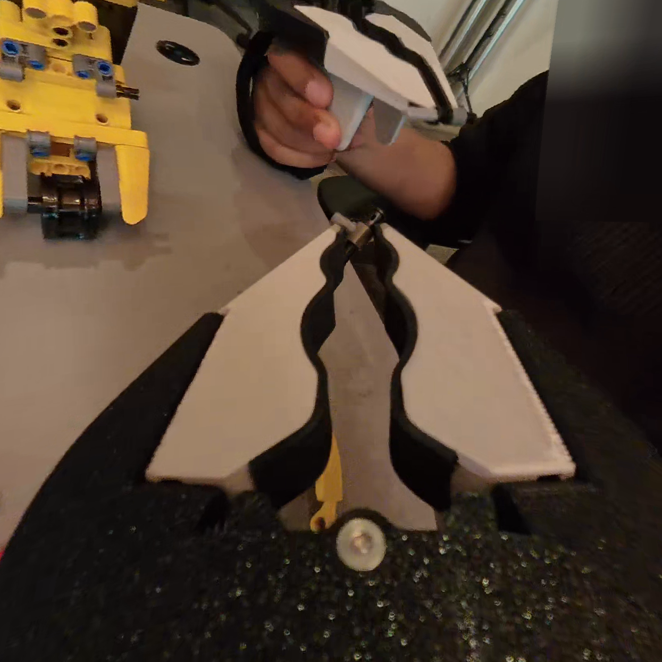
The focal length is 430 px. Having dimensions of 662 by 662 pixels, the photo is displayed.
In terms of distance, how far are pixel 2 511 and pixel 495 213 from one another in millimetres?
357

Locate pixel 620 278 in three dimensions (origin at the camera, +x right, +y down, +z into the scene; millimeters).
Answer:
(190, -35, 263)

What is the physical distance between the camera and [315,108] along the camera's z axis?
22.1cm

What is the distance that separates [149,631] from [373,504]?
16.3 cm

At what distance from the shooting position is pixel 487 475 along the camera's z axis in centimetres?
6.6

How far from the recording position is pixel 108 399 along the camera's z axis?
182 mm

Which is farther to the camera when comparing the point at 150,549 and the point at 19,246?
the point at 19,246

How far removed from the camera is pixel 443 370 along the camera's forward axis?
8.1 cm

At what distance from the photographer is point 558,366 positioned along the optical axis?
3.17 inches

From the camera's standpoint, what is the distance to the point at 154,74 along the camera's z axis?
0.31 metres

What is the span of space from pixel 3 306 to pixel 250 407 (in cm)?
16.0

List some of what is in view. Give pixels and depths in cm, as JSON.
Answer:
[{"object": "grey worktop", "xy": [35, 313], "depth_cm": 18.7}, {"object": "yellow brick-built vehicle chassis", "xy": [47, 48], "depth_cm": 17.4}]

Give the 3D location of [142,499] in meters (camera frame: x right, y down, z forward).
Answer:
(-0.026, 0.023, 0.067)

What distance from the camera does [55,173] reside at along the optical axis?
0.659ft

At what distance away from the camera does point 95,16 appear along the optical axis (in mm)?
160

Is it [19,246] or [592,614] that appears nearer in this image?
[592,614]
